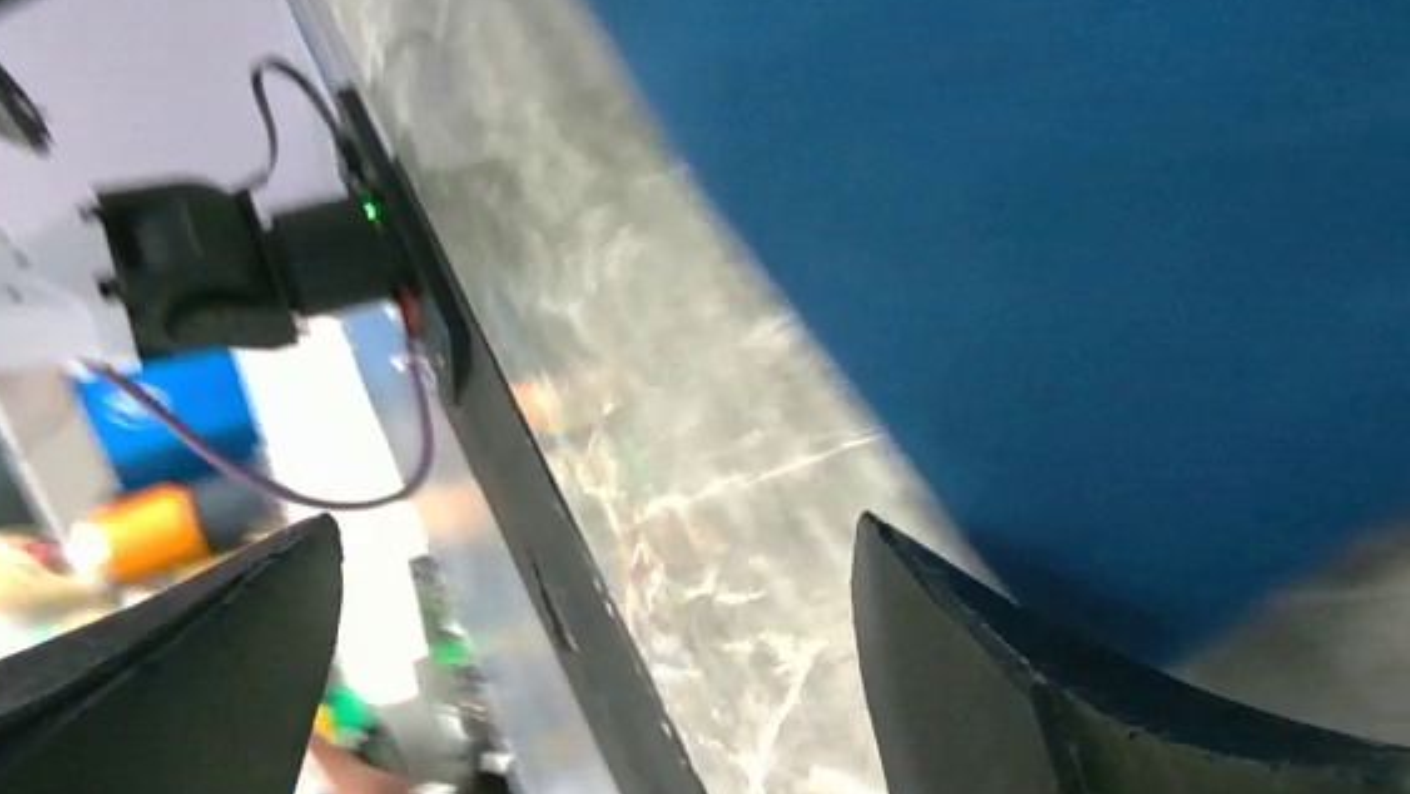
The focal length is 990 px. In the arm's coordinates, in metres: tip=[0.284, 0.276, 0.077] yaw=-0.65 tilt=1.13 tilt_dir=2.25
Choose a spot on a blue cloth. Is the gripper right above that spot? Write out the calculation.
Blue cloth: at (1040, 96)
Where the gripper would land: (893, 440)
Gap right in the picture ≈ 0.014 m
Gap up in the picture ≈ 0.064 m
Picture right, in the arm's axes = (cos(yaw), sin(yaw)) = (cos(-0.65), sin(-0.65)) = (0.796, -0.605)
Picture up, in the arm's axes = (-sin(yaw), cos(yaw)) = (0.605, 0.796)
Move = gap right × picture right + gap up × picture up = 0.014 × (0.796, -0.605) + 0.064 × (0.605, 0.796) = (0.050, 0.042) m
New position = tip + move = (0.284, 0.276) + (0.050, 0.042) = (0.334, 0.318) m
Length of the move = √(0.050² + 0.042²) = 0.065 m
Lined up (within 0.02 m)? 0.065 ≥ 0.02, so no
